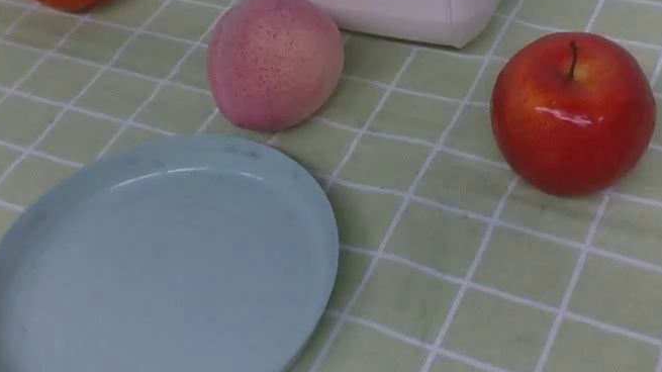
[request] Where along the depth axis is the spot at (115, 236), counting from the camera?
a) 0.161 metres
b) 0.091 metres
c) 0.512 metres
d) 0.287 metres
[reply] c
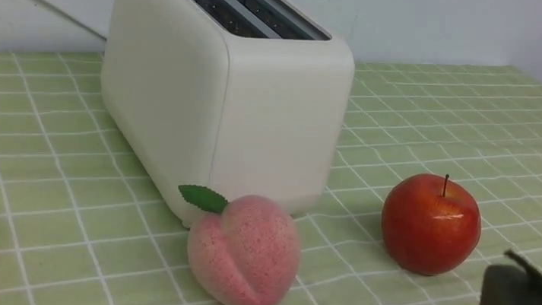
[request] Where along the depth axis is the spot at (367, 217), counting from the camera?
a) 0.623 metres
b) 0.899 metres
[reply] a
